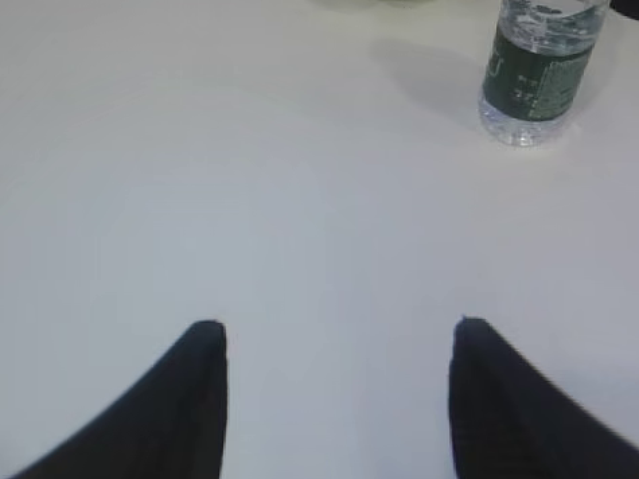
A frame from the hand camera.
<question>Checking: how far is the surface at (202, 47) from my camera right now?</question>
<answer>Around 509 mm</answer>
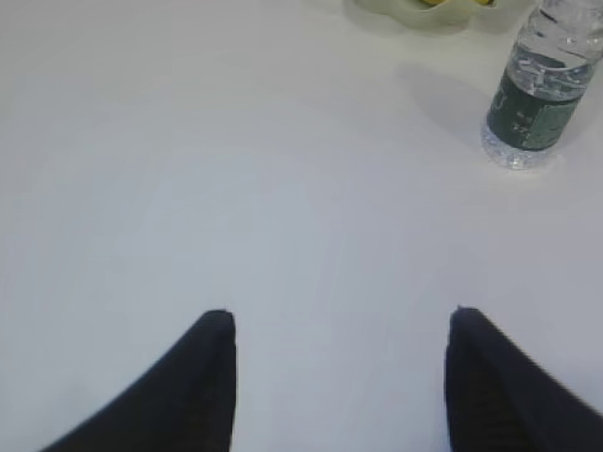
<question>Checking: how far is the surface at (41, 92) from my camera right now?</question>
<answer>Around 521 mm</answer>
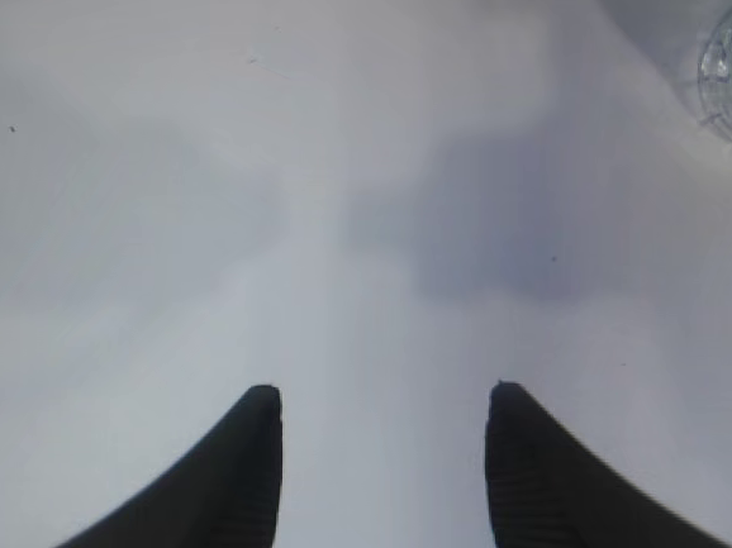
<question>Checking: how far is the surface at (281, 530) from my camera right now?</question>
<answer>Around 240 mm</answer>
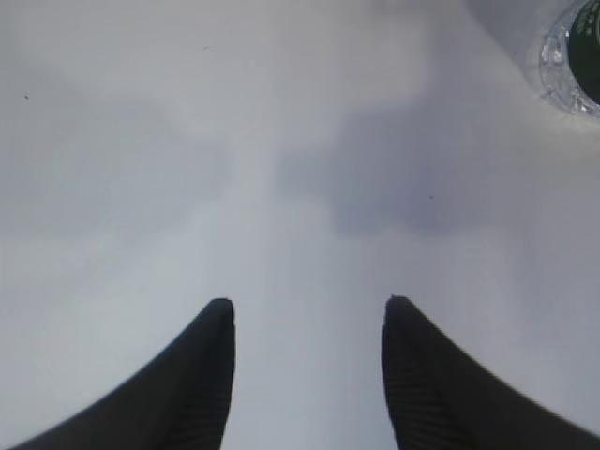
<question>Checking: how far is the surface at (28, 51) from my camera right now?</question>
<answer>Around 226 mm</answer>
